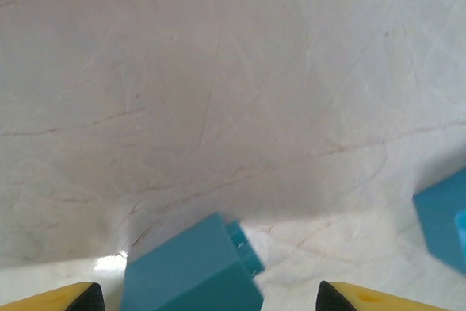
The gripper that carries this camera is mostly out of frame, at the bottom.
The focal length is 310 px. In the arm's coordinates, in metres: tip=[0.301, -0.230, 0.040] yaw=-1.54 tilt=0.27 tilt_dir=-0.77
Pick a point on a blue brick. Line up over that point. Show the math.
Blue brick: at (189, 307)
Spot straight below the gripper: (210, 298)
Error right in the picture: about -0.007 m
Error up in the picture: about 0.004 m
Picture right, in the arm's axes = (cos(yaw), sin(yaw)) = (cos(-1.54), sin(-1.54)) = (0.031, -1.000)
Picture up, in the arm's axes = (-sin(yaw), cos(yaw)) = (1.000, 0.031)
Move = error right * picture right + error up * picture up = -0.007 * (0.031, -1.000) + 0.004 * (1.000, 0.031) = (0.004, 0.007) m
Target = tip + move = (0.301, -0.230) + (0.004, 0.007) = (0.305, -0.223) m
Length of the move = sqrt(0.004^2 + 0.007^2) = 0.008 m
Already lined up (within 0.02 m)? 0.008 < 0.02, so yes
